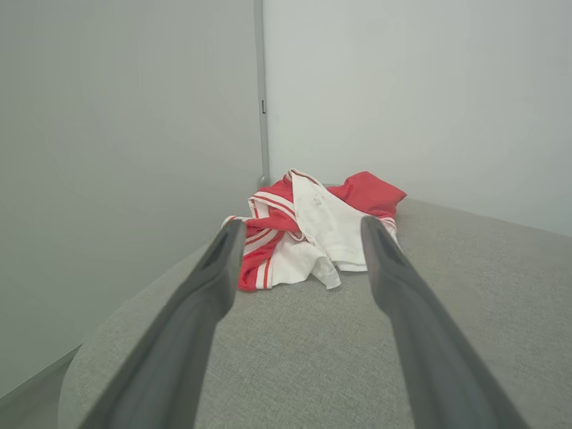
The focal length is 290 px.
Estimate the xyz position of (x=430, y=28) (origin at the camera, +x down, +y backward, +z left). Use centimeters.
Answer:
(-38.4, -55.2, -29.5)

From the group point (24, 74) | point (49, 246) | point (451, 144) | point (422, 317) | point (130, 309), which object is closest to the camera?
point (422, 317)

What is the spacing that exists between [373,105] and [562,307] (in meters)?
0.56

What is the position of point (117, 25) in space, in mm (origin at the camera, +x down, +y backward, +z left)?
(-321, -501, 285)

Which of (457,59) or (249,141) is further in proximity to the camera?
(249,141)

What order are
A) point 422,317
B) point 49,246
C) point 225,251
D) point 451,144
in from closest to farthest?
point 422,317 < point 225,251 < point 49,246 < point 451,144

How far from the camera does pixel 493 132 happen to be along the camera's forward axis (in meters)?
0.56

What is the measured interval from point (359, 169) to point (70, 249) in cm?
64.2

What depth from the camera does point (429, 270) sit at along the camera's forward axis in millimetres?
328

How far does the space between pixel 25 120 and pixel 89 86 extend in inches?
4.21

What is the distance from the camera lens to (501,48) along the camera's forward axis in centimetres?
49.7

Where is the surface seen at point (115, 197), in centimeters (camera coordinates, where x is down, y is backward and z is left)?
(-3.3, -58.2, 32.1)

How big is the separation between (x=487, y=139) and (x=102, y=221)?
0.78m

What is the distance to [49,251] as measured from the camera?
1.689 feet

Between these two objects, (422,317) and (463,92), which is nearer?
(422,317)

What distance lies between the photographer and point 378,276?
8.1 cm

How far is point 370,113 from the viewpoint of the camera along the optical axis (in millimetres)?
691

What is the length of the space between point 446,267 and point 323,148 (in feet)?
1.78

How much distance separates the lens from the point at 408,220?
43.7 centimetres

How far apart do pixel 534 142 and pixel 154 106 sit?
2.496 feet

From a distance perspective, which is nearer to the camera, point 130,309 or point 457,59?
point 130,309

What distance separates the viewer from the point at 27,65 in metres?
0.42

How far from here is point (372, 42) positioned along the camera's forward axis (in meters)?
0.63
